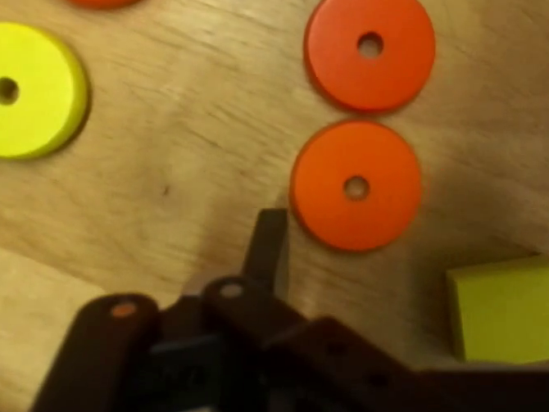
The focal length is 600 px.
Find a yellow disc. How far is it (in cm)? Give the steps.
Position in the image: (10, 80)
Endpoints: (8, 157), (15, 24)
Size in pixels = sqrt((15 - 8)^2 + (157 - 24)^2) = 133 px
Real size ≈ 3.5 cm
Depth = focal length * real size / size in pixels = 600 * 3.5 / 133 = 15.8 cm
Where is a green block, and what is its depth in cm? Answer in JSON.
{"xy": [509, 305], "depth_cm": 16.6}
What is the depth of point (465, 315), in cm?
16.6
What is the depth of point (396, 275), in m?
0.18
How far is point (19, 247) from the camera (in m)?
0.17
